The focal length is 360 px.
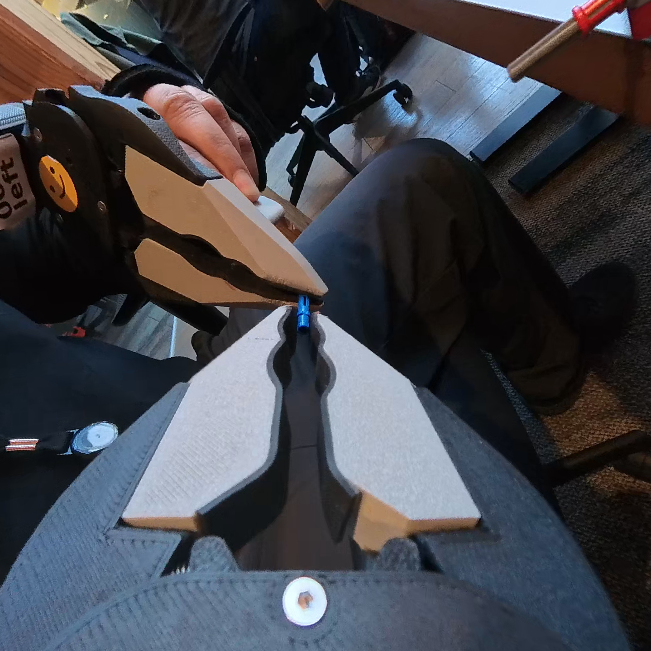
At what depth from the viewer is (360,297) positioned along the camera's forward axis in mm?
353

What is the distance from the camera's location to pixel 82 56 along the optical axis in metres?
0.74

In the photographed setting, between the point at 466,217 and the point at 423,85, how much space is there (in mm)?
1354

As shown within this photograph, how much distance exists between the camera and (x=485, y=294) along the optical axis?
443 millimetres

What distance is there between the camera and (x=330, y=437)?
79 mm

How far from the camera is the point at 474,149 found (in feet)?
3.47

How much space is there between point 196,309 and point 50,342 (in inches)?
6.06

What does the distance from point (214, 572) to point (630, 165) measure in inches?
40.43

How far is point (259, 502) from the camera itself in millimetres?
67

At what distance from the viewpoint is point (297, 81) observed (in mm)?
1299

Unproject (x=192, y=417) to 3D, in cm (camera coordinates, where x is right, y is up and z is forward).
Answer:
(-3.2, -2.2, 8.2)

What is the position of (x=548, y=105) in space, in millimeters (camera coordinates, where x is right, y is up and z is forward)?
(529, 522, 959)

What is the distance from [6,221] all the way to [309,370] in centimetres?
23.1

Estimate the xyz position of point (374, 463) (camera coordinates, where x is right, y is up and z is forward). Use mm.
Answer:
(9, -29, 73)

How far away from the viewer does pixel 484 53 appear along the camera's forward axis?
0.19m

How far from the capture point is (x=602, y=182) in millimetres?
817

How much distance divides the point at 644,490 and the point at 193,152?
0.74 metres
